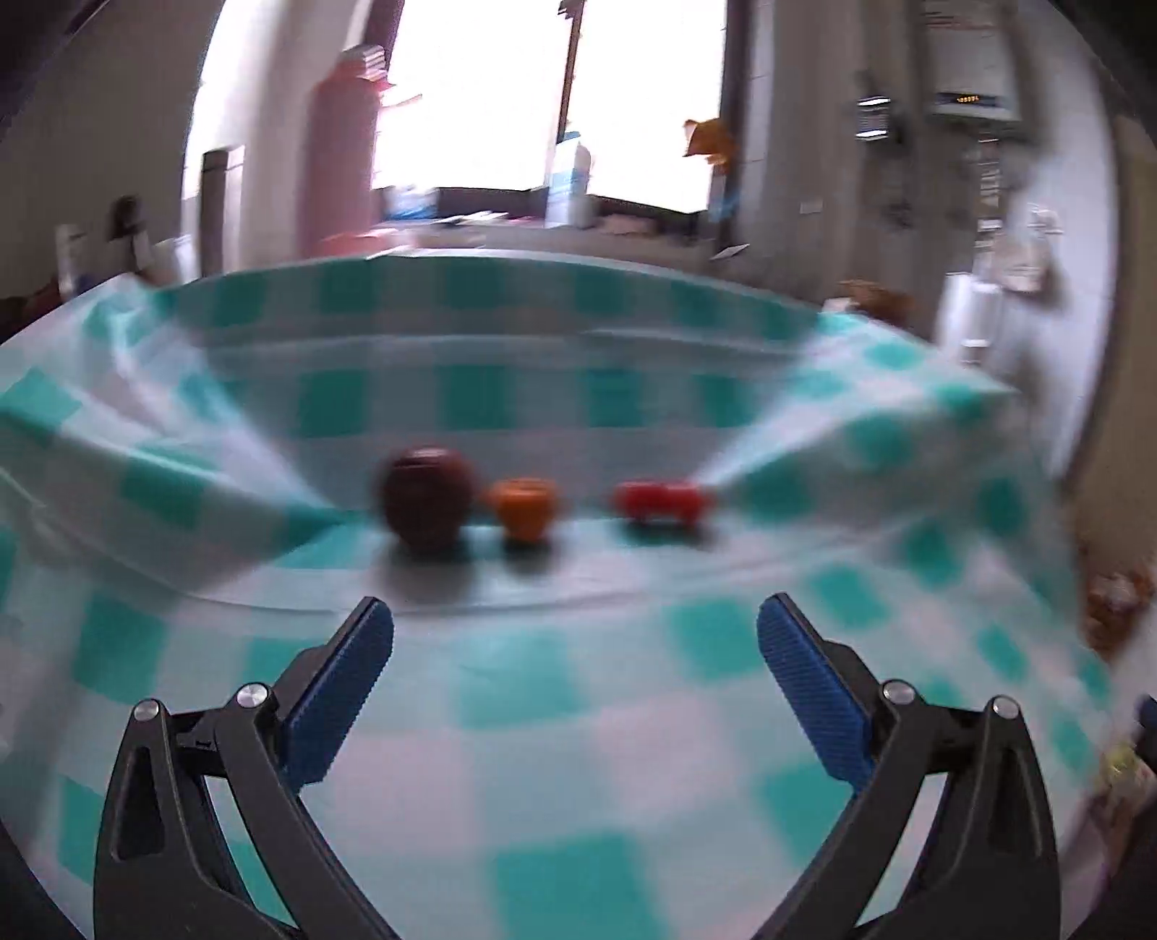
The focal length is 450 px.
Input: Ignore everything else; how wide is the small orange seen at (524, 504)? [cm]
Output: 4.0 cm
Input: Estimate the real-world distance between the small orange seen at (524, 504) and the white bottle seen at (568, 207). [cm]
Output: 88.9 cm
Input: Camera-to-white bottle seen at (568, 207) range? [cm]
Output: 89.3 cm
